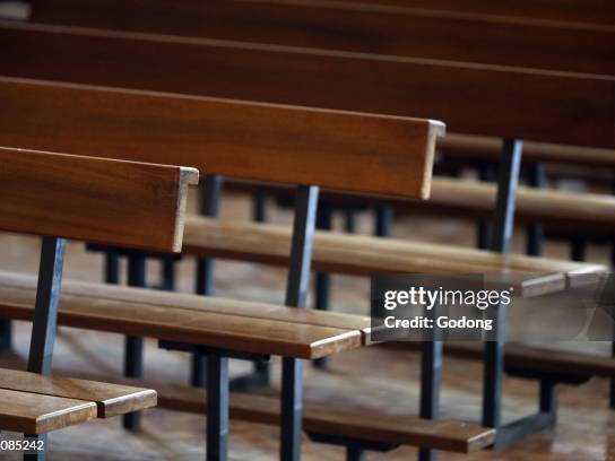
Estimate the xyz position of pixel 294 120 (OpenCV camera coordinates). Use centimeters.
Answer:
(-3, -28, 775)

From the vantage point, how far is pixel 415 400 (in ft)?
31.9

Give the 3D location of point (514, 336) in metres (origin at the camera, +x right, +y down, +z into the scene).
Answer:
(0.71, 0.36, 10.48)

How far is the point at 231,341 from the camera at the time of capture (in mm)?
6965

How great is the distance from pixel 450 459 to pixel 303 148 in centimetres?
122

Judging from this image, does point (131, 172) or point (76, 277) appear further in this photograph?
point (76, 277)

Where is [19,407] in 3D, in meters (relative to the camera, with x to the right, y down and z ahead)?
(-0.56, 0.34, 5.93)

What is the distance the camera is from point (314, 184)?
303 inches

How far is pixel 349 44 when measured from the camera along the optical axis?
11.0 meters

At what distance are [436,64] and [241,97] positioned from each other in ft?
3.08

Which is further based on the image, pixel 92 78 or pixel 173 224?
pixel 92 78

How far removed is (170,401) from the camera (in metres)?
8.38

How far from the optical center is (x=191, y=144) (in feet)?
26.6

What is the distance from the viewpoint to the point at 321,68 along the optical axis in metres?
9.26

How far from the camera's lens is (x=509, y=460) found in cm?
841

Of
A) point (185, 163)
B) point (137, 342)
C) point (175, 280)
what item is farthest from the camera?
point (175, 280)

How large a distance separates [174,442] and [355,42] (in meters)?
2.70

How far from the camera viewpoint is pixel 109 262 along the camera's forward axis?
33.5 feet

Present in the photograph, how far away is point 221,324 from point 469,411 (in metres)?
2.42

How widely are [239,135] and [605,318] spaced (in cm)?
124

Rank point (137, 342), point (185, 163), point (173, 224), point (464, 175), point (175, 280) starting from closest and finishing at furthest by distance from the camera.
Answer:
point (173, 224)
point (185, 163)
point (137, 342)
point (175, 280)
point (464, 175)

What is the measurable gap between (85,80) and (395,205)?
1.14 m

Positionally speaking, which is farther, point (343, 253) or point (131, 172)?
point (343, 253)
